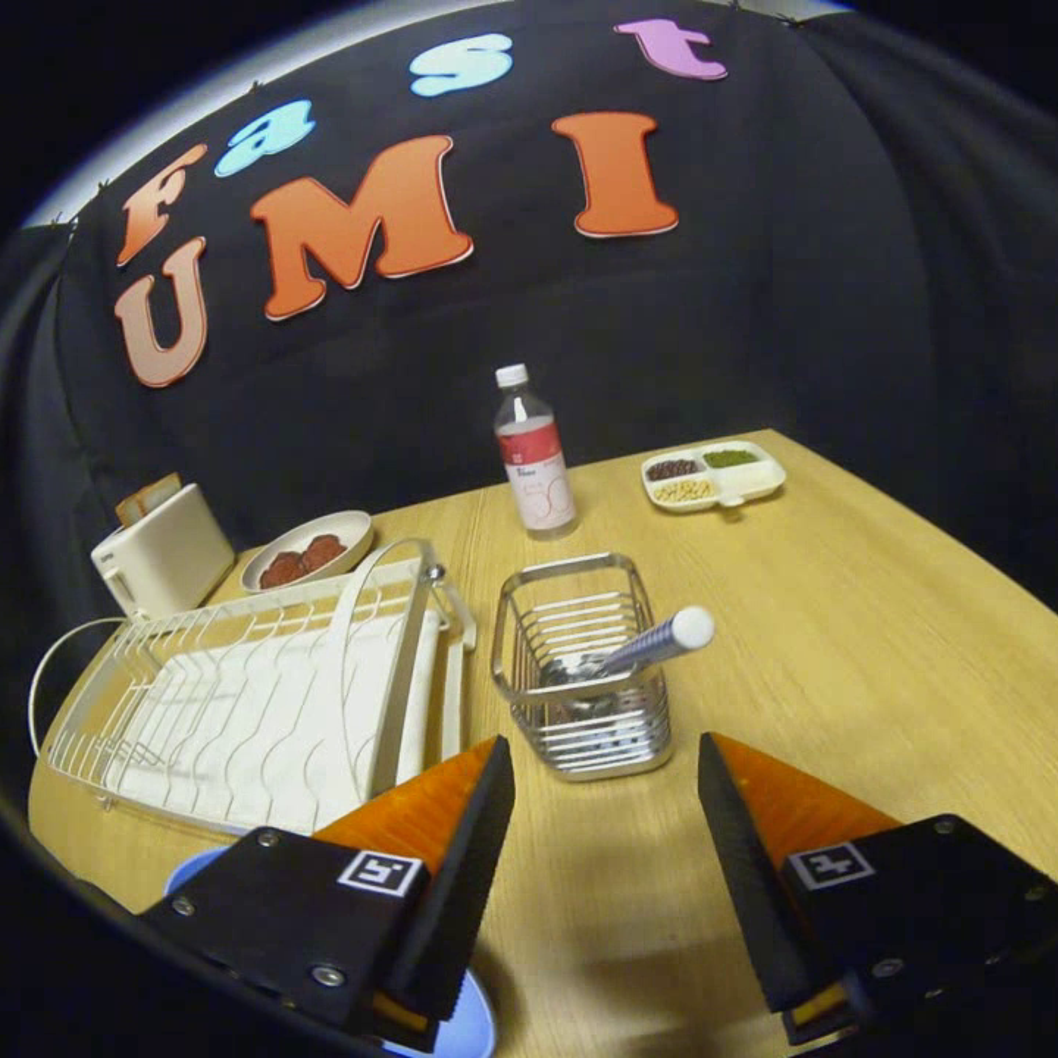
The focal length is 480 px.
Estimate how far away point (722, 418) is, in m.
0.707
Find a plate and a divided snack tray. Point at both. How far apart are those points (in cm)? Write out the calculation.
Plate: pixel (346, 523), depth ≈ 58.4 cm
Divided snack tray: pixel (751, 479), depth ≈ 47.6 cm
Difference across the image ≈ 49.8 cm
Depth difference = 58.4 − 47.6 = 10.8 cm
Distance = √(difference across the image² + depth difference²) = √(49.8² + 10.8²) = 51.0 cm
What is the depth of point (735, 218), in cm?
52.8
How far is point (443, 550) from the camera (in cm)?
49.8
